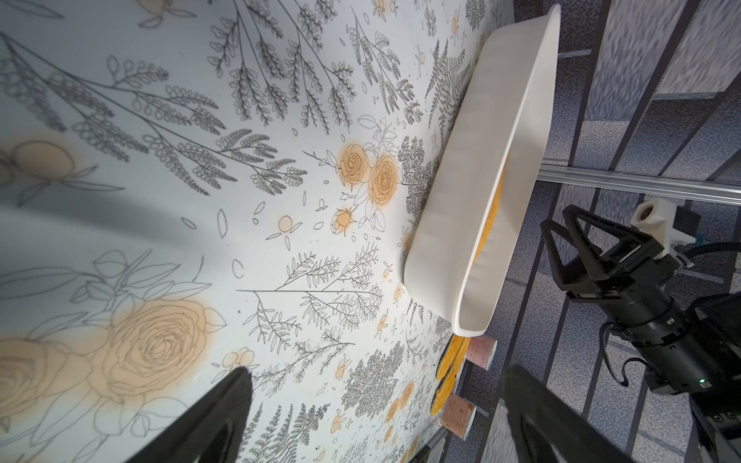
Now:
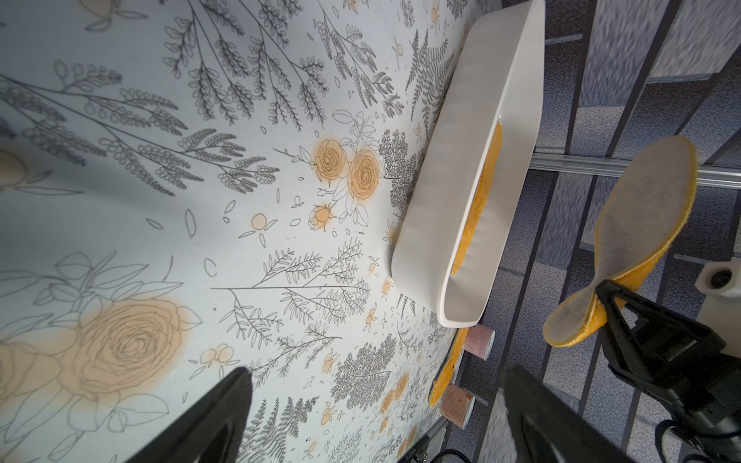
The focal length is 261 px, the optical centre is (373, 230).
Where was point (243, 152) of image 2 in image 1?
[275, 153]
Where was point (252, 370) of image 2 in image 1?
[270, 375]
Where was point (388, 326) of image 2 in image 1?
[397, 334]
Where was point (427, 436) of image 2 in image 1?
[428, 447]
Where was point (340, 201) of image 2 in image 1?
[360, 205]
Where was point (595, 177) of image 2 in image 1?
[598, 190]
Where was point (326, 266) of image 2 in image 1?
[344, 271]
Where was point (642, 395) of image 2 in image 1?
[644, 408]
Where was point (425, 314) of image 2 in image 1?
[432, 322]
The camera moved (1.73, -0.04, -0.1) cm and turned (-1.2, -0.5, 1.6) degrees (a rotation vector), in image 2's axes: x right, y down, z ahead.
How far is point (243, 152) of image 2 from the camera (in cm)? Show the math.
In image 1: (275, 153)
Lens distortion: small
With the camera's turn undone = (275, 153) rotated by (1.2, 0.5, -1.6) degrees = (275, 150)
Parallax in x = 275 − 243 = 32 px
Pixels from centre = 275 − 373 = -98 px
Depth = (focal length × move right − pixels from centre × move ahead) / parallax = (261 × 1.73 − (-98) × (-0.1)) / 32 = (451.53 − 9.8) / 32 = 441.73 / 32 = 13.8 cm
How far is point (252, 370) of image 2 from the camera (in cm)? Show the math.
In image 1: (270, 375)
Lens distortion: small, but non-square pixels can throw off triangulation
Depth ≈ 17.4 cm
